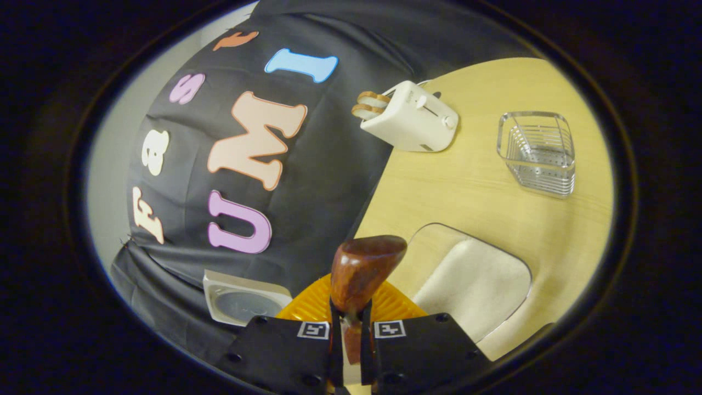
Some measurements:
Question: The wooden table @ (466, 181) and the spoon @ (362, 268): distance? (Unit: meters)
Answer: 0.34 meters

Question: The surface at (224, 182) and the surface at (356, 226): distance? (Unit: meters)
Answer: 0.57 meters

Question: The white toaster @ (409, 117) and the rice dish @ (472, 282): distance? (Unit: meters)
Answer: 0.35 meters

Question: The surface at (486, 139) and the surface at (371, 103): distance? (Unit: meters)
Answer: 0.28 meters

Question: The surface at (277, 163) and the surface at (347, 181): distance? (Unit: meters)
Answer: 0.27 meters

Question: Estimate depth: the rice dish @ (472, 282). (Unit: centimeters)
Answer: 20 centimeters

